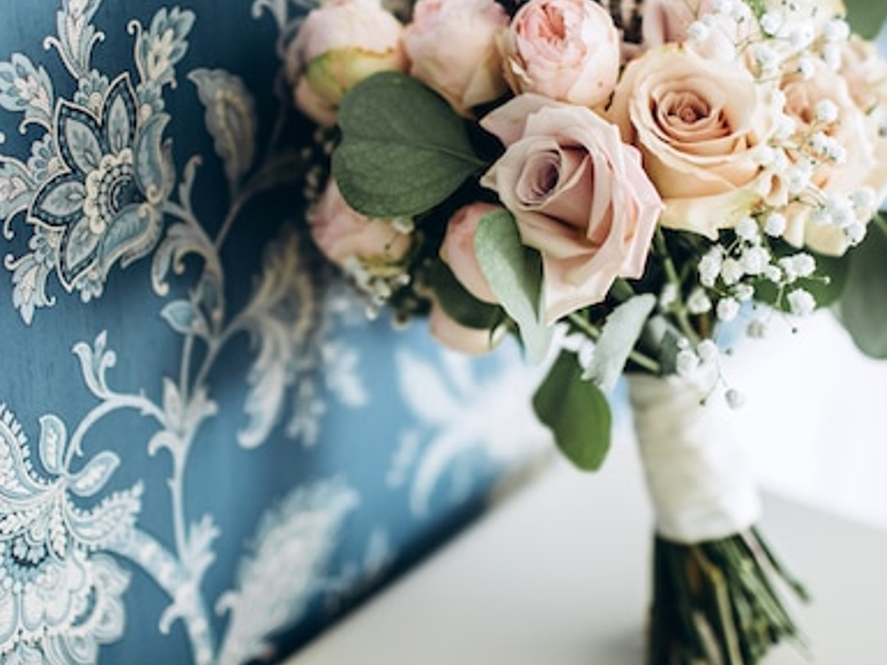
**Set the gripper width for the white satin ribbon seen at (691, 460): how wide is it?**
4.6 centimeters.

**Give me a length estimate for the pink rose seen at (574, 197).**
7.2 centimeters.

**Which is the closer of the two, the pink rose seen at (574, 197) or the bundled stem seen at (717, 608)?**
The pink rose.

